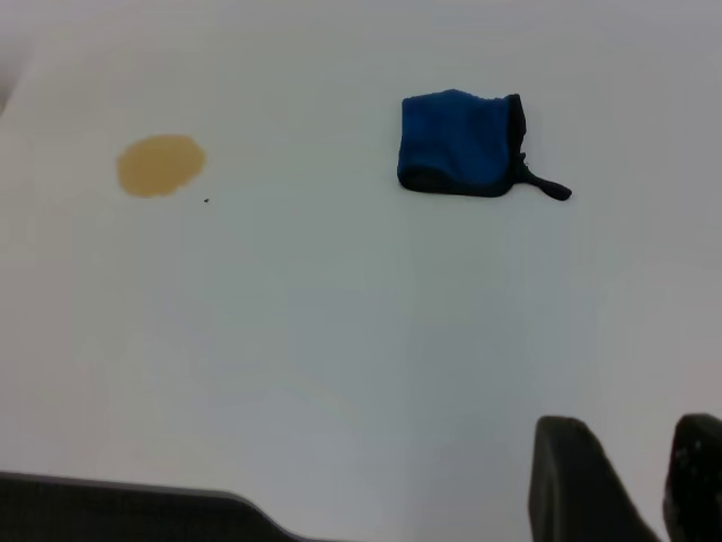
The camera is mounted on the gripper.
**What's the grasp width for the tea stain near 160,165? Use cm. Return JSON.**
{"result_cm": 8}

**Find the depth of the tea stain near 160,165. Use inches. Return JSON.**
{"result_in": 24}

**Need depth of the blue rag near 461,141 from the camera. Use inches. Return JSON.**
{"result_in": 24}

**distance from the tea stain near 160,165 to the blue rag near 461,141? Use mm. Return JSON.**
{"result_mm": 271}

